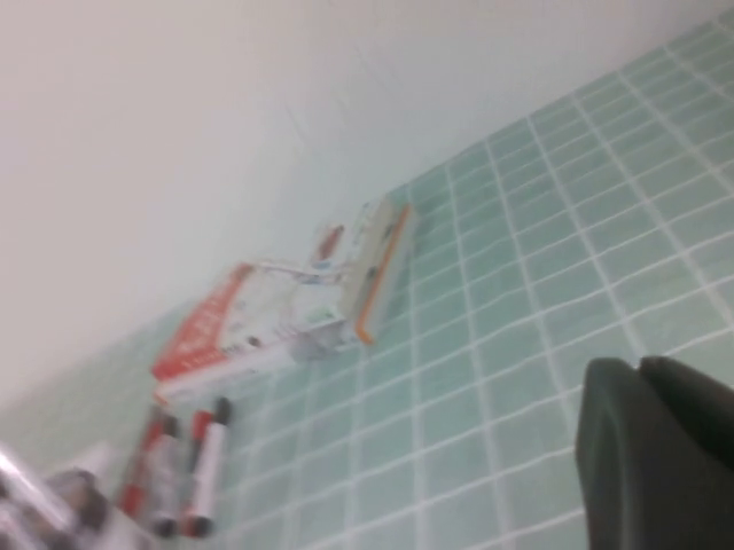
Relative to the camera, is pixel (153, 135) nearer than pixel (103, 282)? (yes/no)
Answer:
Yes.
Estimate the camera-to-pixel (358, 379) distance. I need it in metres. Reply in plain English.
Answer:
That's 0.518 m.
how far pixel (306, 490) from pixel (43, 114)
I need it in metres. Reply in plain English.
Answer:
That's roughly 0.537 m.
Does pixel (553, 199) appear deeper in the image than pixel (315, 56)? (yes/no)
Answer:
No.
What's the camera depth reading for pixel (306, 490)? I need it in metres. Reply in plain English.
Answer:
It's about 0.452 m away.
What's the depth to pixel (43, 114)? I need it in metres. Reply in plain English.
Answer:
Pixel (43, 114) sits about 0.756 m away.
